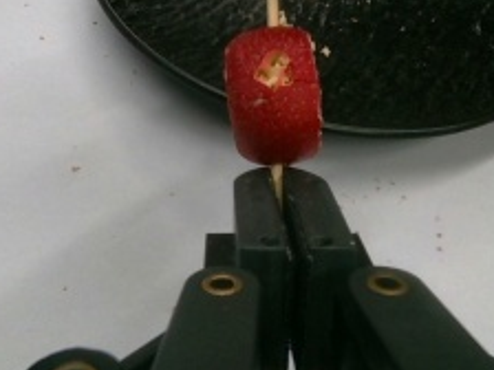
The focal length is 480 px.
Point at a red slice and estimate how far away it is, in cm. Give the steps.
Pixel: (270, 73)
Endpoints: (265, 28), (282, 164)
Apparent span = √((282 − 265)² + (164 − 28)²) = 137 px
Real span ≈ 2.6 cm
Distance from the camera = focal length × real span ÷ apparent span = 480 × 2.6 ÷ 137 = 9.1 cm
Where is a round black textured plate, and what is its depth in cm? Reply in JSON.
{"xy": [424, 1], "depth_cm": 22.2}
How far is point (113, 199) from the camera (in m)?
0.158
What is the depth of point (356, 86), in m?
0.180
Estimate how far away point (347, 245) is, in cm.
7.5
